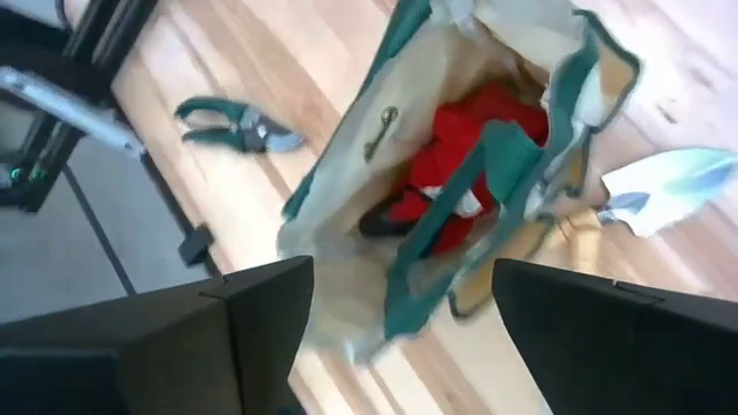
real distance the teal strap at <451, 197> to the point at <32, 62> (centimeters): 51.1
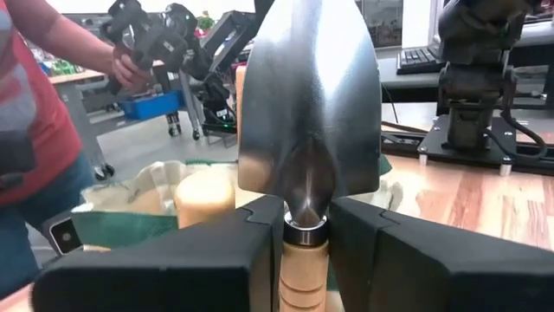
real distance the silver-bladed trowel at <309, 103> to the wooden handle at <302, 259> (centimeters): 5.2
